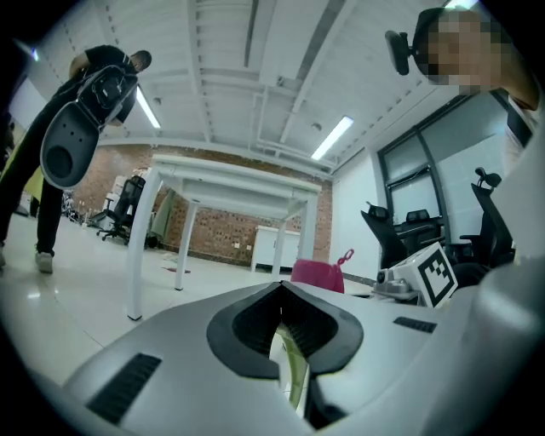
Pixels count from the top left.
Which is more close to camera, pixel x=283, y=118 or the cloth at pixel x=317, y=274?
the cloth at pixel x=317, y=274
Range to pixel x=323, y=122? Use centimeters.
212.3 cm
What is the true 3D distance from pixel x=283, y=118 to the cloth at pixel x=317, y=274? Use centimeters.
287.6 cm
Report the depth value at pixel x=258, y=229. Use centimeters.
219.4 cm
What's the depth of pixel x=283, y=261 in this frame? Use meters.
2.183 m
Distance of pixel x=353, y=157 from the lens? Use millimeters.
2612 mm
